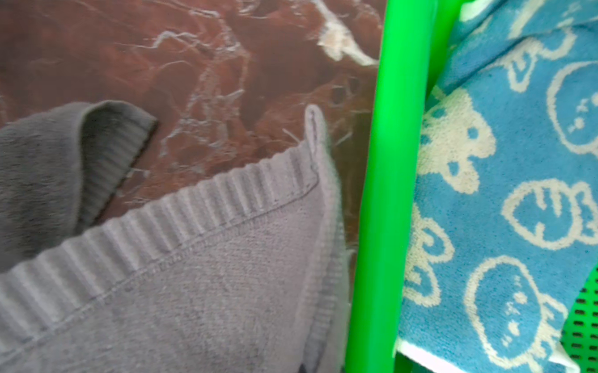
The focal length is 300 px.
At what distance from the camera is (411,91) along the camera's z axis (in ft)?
0.33

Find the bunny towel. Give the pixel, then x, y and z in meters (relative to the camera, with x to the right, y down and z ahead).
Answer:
(526,211), at (0.107, 0.011, 0.135)

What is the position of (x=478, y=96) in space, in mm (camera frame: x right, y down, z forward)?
(83, -39, 137)

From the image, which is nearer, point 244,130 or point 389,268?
point 389,268

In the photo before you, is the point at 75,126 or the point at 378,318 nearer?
the point at 378,318

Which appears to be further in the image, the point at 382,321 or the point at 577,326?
the point at 577,326

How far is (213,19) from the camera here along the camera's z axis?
0.683ft

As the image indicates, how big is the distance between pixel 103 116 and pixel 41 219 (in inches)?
2.70

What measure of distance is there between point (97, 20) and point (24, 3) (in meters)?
0.05

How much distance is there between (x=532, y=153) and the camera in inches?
5.38

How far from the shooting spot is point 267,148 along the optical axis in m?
0.20

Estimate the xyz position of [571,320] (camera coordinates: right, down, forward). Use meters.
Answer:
(0.171, 0.079, 0.175)

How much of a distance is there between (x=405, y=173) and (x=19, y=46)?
253 mm

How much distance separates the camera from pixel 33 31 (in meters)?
0.21

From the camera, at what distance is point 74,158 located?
18.5 cm

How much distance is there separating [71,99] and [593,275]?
347mm

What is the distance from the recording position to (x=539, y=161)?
0.449 feet

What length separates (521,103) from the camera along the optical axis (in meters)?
0.14
